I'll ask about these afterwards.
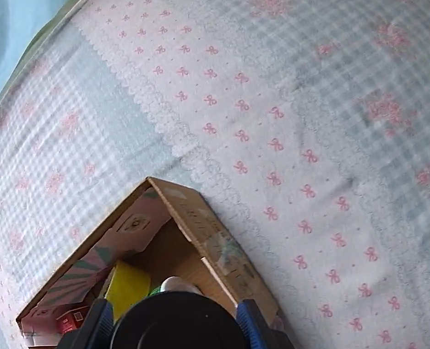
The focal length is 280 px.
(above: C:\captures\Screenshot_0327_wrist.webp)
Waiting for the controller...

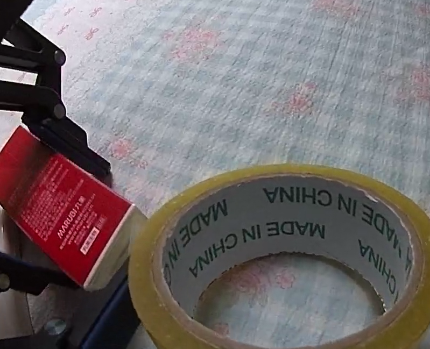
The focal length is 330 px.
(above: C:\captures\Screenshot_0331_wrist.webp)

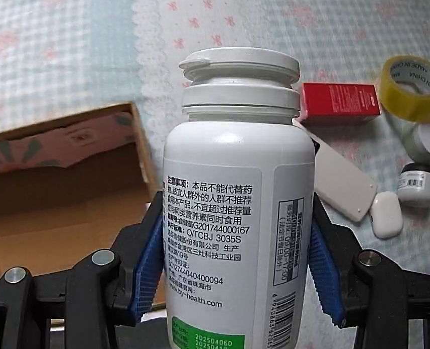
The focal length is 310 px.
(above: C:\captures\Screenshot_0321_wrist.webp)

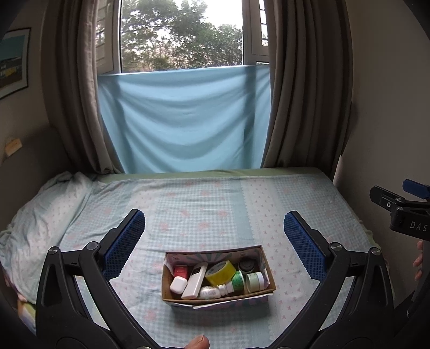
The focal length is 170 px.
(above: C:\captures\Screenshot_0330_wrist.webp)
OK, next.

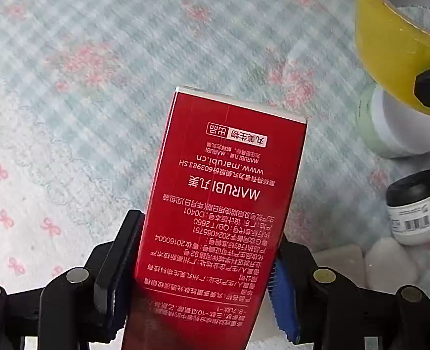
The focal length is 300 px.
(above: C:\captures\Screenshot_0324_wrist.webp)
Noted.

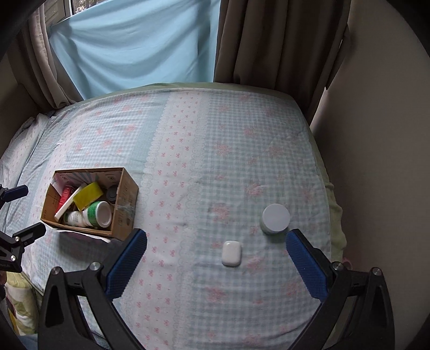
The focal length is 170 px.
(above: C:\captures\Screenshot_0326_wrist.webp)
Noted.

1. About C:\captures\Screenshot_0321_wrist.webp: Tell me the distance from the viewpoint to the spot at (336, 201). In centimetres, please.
34.5cm
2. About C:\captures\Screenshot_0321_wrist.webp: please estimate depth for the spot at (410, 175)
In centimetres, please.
33.9cm
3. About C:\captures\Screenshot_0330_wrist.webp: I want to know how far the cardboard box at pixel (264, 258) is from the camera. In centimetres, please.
42.7cm
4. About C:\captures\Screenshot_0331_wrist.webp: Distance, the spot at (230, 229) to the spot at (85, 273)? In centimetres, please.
5.7cm
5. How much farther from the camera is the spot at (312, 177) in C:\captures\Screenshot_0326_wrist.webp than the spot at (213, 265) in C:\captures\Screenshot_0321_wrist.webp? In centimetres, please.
32.7cm
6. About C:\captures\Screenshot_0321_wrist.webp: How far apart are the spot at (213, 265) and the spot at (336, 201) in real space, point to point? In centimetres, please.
29.3cm
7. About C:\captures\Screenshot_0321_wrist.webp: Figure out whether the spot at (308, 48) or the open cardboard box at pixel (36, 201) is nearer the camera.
The open cardboard box at pixel (36, 201)
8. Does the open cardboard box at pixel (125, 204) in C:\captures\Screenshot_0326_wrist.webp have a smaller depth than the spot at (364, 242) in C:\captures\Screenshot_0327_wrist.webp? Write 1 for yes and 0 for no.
0
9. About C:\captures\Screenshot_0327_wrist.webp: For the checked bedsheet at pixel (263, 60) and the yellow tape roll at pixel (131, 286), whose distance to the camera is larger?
The checked bedsheet
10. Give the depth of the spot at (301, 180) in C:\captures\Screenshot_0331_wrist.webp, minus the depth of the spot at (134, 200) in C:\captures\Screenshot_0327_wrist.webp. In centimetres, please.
-12.2cm
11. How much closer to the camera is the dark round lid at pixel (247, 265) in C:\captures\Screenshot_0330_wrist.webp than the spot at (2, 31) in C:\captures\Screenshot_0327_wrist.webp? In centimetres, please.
9.5cm
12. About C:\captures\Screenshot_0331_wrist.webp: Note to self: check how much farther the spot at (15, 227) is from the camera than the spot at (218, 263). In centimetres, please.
3.4cm
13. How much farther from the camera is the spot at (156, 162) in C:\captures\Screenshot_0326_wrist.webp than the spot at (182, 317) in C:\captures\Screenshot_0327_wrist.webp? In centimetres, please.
35.0cm
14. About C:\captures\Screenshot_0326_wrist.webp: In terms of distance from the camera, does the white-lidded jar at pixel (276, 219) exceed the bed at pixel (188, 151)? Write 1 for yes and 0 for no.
0
